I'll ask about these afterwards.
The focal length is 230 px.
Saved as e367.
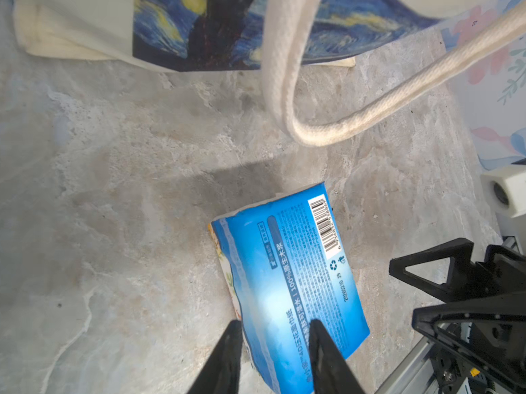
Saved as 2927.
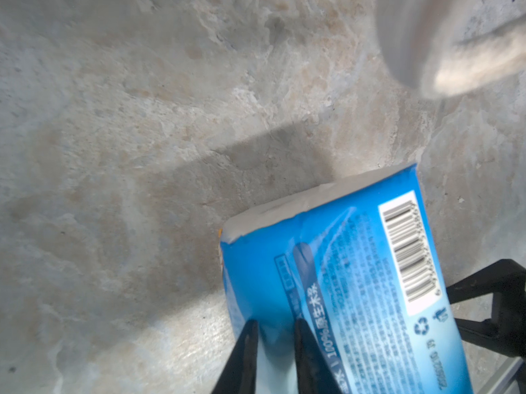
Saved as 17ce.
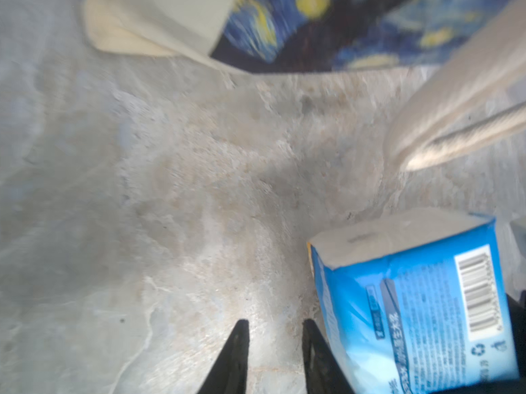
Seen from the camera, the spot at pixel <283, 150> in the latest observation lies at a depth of 211 mm.
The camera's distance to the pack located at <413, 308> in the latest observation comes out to 107 mm.
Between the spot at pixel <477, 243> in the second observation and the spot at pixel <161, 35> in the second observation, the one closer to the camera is the spot at pixel <161, 35> in the second observation.
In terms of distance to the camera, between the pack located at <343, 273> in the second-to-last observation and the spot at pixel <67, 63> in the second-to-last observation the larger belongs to the spot at pixel <67, 63> in the second-to-last observation.
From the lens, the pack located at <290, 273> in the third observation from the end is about 162 mm away.
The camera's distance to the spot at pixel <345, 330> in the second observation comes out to 91 mm.
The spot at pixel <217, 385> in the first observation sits 62 mm from the camera.
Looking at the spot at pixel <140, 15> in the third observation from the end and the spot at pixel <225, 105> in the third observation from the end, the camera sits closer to the spot at pixel <140, 15> in the third observation from the end.
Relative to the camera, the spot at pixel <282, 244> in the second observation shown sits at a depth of 91 mm.
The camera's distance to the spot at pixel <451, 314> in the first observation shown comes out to 150 mm.
